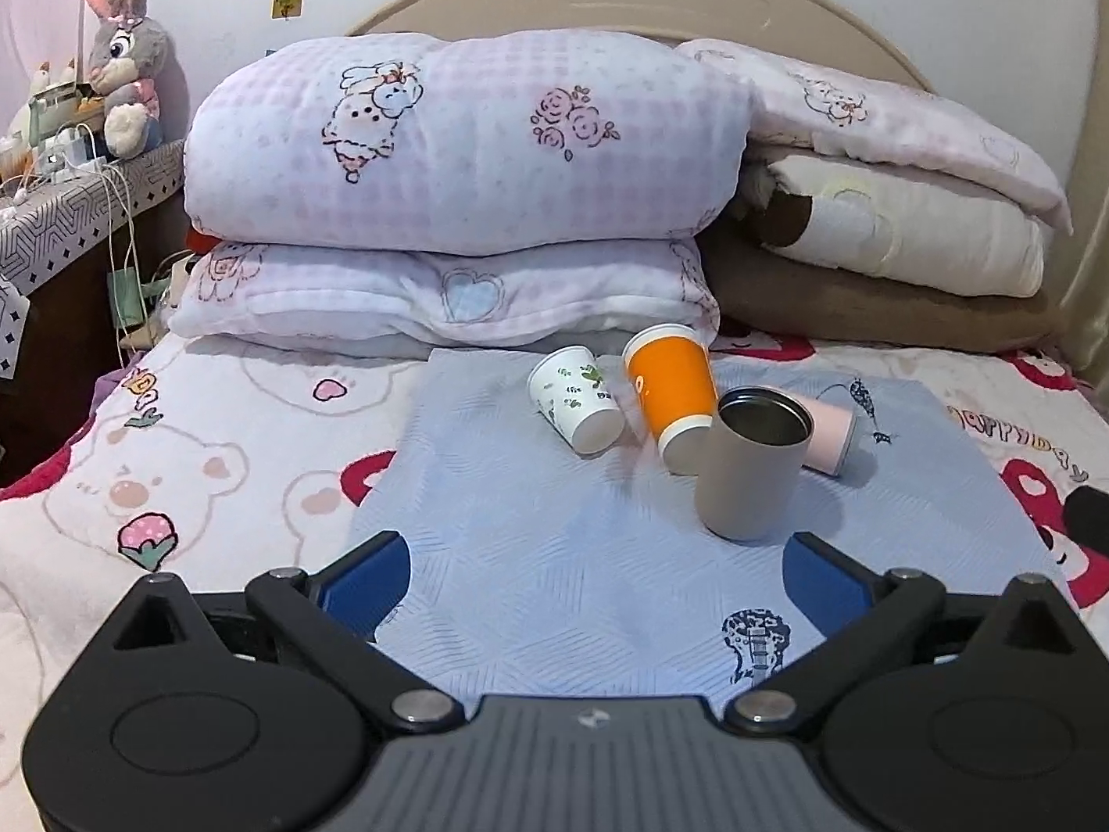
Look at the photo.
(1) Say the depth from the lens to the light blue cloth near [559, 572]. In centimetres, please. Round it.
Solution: around 41 centimetres
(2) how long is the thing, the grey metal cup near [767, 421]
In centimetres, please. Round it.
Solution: around 12 centimetres
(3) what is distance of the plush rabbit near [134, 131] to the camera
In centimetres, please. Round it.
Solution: around 81 centimetres
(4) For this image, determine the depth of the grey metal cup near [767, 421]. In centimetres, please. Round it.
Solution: around 44 centimetres
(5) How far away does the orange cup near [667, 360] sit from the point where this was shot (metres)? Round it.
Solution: around 0.54 metres
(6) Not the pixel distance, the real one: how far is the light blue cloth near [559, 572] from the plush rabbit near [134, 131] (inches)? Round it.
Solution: around 47 inches
